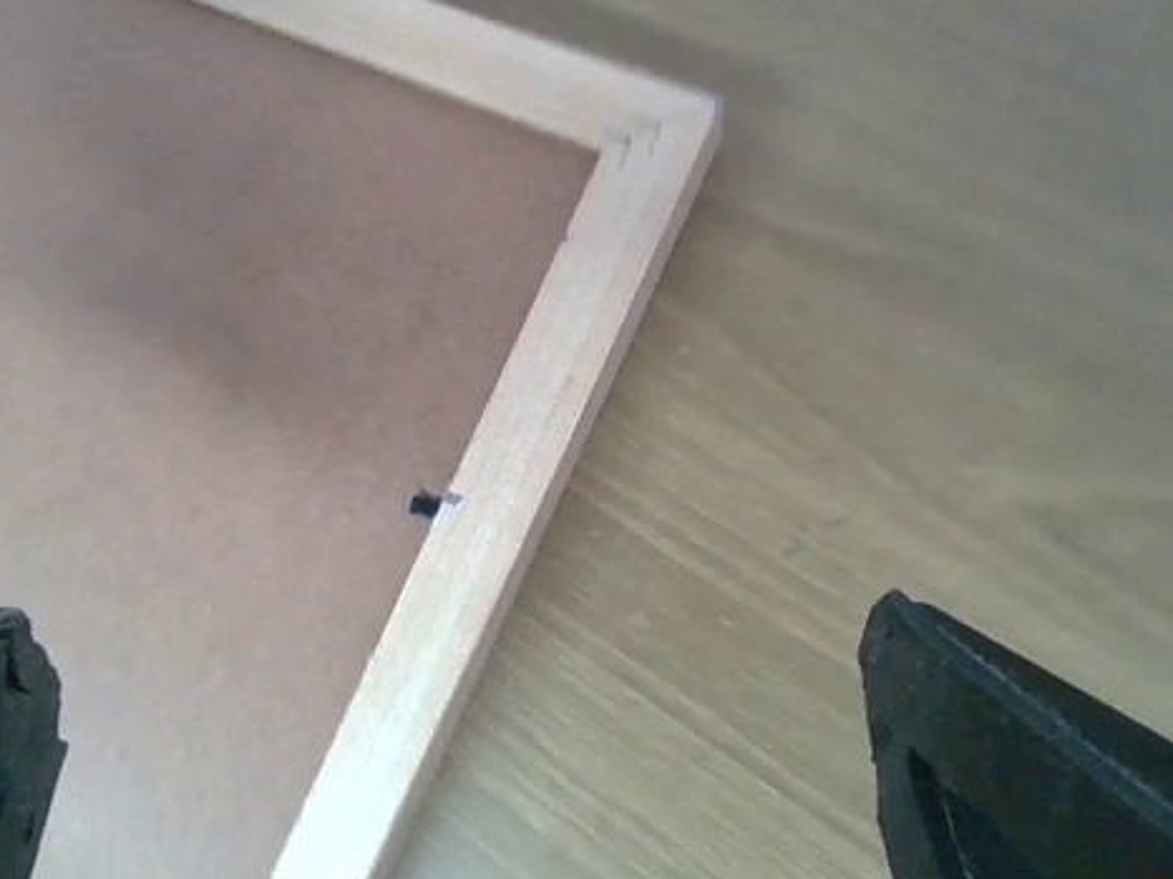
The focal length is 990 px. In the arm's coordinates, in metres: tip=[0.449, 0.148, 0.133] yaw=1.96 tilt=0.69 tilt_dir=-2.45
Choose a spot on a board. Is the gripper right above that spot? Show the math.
Board: pixel (104, 328)
Where the gripper would land: (598, 585)
Error right in the image ≈ -0.112 m
Error up in the image ≈ 0.059 m
Image right, in the arm's axes = (cos(yaw), sin(yaw)) = (cos(1.96), sin(1.96)) = (-0.379, 0.925)
Image up, in the arm's axes = (-sin(yaw), cos(yaw)) = (-0.925, -0.379)
Move = error right * image right + error up * image up = -0.112 * (-0.379, 0.925) + 0.059 * (-0.925, -0.379) = (-0.012, -0.126) m
New position = tip + move = (0.449, 0.148) + (-0.012, -0.126) = (0.437, 0.022) m
Length of the move = sqrt((-0.012)^2 + (-0.126)^2) = 0.127 m
Lined up (within 0.02 m)? 0.127 >= 0.02, so no
